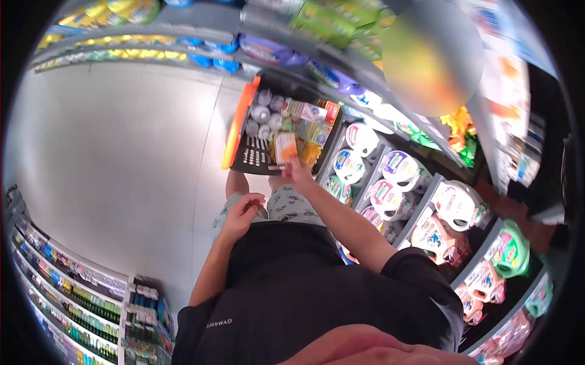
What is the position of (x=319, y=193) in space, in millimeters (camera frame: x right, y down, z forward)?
(81, 36, 522)

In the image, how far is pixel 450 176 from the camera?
1.04 meters

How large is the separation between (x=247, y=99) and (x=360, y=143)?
97.1 cm

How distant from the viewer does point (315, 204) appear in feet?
1.70

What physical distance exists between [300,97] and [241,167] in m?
0.49

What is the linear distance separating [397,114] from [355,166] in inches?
18.26

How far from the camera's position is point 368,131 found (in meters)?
1.11

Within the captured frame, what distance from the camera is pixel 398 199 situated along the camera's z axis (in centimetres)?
89.3

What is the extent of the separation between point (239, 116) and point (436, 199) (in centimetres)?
83.9

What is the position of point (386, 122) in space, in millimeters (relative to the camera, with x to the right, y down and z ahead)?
(518, -315, 876)

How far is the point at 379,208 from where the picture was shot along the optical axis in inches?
39.80

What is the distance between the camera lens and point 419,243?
69.4 cm

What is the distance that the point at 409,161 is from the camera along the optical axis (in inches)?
33.19

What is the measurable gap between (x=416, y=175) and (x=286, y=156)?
66.1cm

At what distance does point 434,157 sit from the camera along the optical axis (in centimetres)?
105.8

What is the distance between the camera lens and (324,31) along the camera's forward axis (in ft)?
0.76

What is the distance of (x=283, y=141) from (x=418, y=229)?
0.72m

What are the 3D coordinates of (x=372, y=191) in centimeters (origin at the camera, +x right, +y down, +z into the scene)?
(48.4, 6.6, 103.4)
